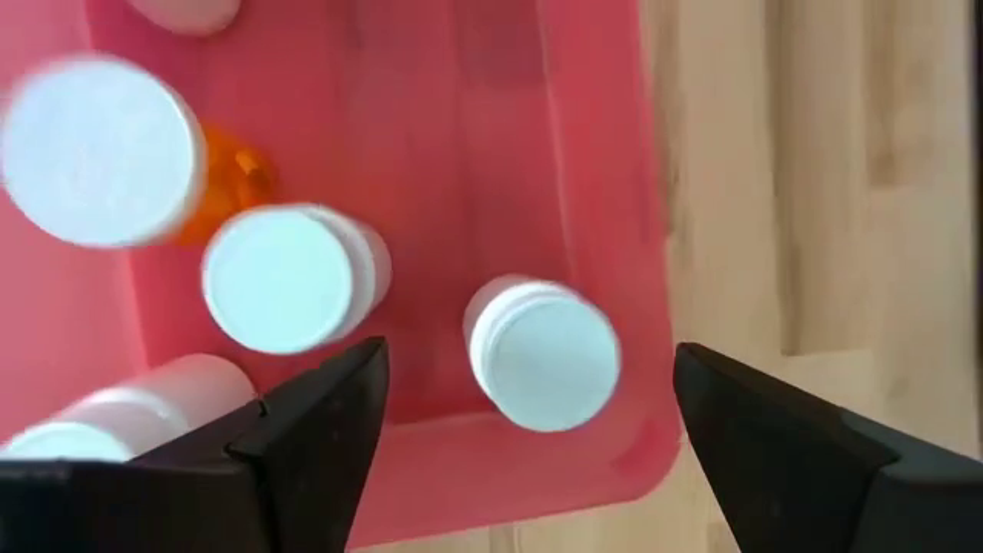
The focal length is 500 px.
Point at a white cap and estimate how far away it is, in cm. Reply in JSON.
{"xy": [100, 132], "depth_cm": 11.8}
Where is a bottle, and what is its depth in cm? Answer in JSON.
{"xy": [295, 266], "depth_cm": 12.0}
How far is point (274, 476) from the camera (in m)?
0.061
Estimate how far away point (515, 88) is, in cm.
19.2
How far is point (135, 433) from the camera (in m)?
0.125
